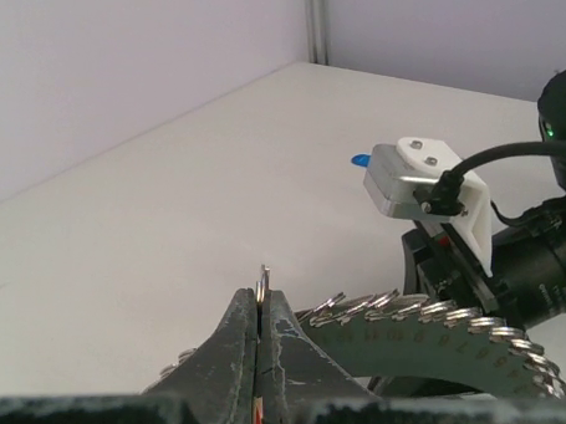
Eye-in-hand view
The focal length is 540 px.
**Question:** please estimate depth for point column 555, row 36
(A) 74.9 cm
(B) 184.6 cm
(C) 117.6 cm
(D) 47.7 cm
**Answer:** A

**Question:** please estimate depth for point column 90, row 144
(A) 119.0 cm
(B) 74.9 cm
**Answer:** B

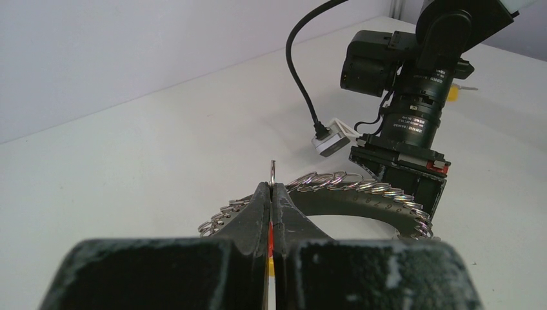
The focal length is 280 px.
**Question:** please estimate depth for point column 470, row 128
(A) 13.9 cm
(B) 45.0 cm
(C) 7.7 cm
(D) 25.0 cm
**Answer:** B

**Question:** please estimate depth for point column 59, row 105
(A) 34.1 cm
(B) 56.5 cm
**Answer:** B

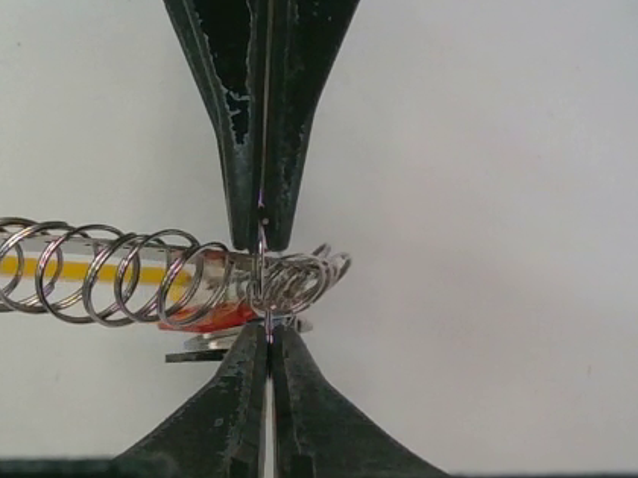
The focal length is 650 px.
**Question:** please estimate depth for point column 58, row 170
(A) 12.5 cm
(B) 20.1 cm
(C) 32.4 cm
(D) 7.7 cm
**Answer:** C

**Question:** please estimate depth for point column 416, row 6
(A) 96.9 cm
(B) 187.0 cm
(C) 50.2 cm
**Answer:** C

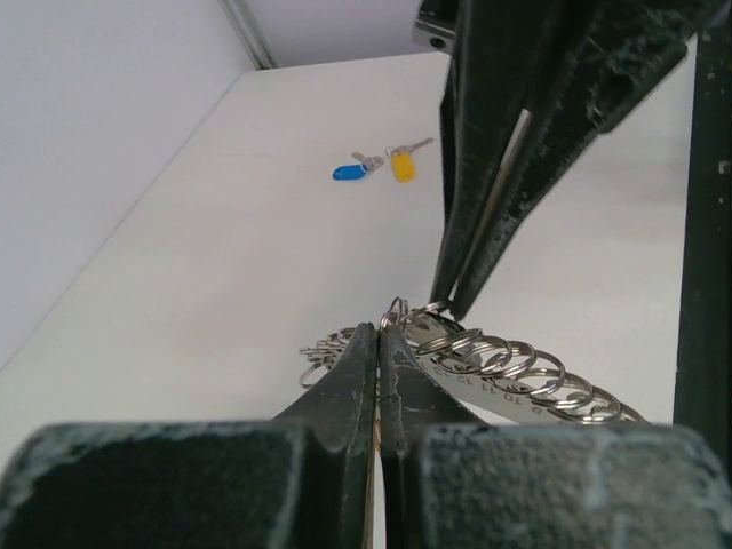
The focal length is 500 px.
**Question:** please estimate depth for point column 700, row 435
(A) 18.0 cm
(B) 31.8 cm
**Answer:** B

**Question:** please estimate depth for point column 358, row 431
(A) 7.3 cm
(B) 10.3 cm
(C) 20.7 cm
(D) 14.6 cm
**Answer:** A

